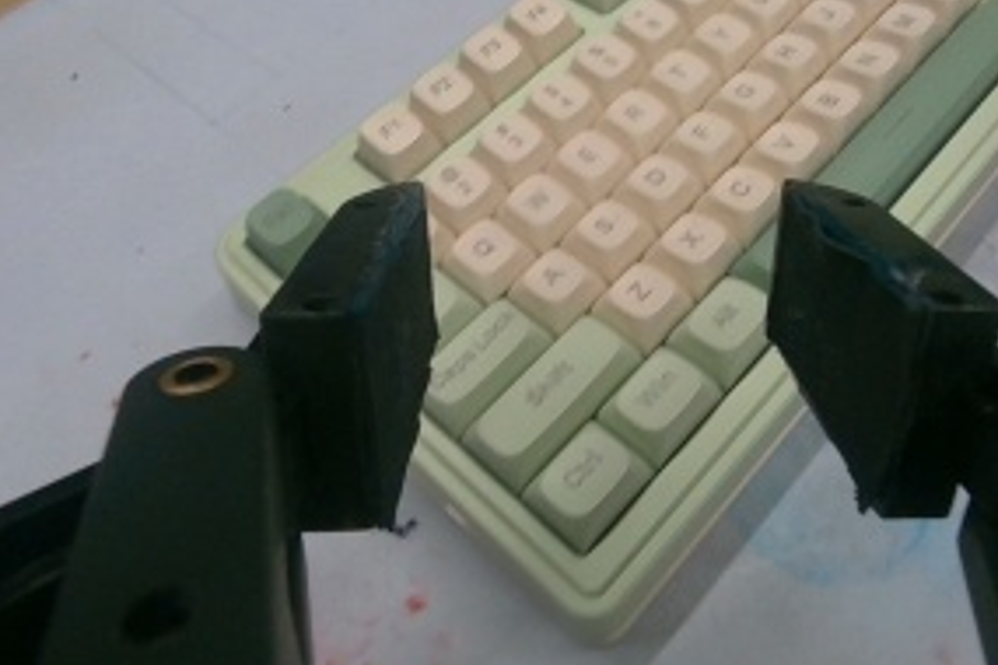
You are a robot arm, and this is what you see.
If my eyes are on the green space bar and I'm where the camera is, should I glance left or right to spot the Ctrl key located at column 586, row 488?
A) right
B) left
B)
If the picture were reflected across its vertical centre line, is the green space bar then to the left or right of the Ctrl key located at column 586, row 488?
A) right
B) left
B)
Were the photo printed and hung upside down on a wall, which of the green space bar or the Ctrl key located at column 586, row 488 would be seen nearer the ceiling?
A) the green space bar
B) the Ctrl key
B)
